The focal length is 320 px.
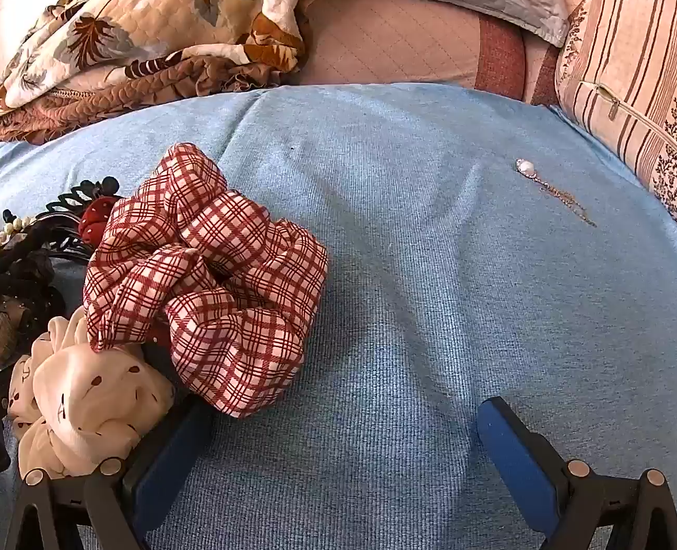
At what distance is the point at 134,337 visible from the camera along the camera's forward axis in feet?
0.246

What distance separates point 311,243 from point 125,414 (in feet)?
0.278

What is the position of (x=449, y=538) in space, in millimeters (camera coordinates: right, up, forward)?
(36, -83, 72)

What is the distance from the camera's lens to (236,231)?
9.6cm

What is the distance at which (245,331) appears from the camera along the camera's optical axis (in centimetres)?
8.8

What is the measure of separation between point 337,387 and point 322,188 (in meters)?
0.123

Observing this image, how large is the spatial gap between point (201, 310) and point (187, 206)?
1.41 inches

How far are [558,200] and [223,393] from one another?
252 millimetres

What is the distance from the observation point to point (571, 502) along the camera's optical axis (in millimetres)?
44

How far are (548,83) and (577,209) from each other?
361mm

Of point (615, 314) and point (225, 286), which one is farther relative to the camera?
point (615, 314)

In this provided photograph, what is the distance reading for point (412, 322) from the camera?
0.128 m

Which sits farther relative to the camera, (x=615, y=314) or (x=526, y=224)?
(x=526, y=224)

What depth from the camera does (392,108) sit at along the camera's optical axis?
0.291 meters

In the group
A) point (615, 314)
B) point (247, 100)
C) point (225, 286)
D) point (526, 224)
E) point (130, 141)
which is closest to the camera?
point (225, 286)

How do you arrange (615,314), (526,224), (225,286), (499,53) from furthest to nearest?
(499,53)
(526,224)
(615,314)
(225,286)

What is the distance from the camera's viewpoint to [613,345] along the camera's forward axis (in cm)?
12.0

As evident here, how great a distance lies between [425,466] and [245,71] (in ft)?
1.475

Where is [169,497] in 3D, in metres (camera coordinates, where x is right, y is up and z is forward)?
(-0.047, -0.059, 0.063)

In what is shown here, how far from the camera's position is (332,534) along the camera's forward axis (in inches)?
2.95

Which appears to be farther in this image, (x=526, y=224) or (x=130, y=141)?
(x=130, y=141)

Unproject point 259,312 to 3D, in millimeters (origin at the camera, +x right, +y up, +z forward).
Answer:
(-24, -11, 93)

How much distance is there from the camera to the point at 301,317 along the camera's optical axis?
4.04 inches
